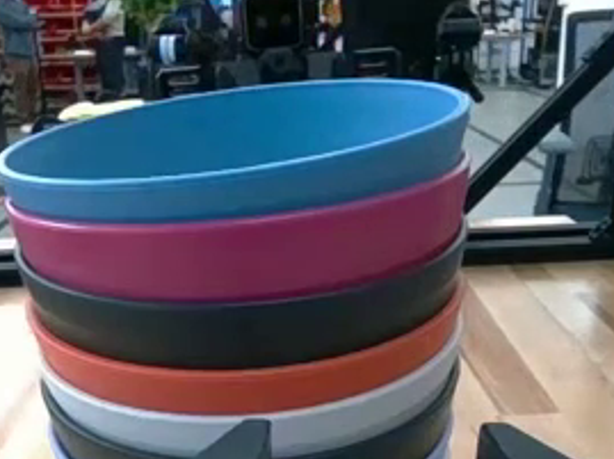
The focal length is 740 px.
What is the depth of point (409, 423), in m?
0.217
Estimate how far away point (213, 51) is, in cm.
56.5
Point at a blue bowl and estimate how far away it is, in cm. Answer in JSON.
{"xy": [119, 163], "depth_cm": 28.5}
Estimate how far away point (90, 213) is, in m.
0.180
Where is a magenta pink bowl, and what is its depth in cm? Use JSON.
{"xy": [327, 247], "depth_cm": 18.2}
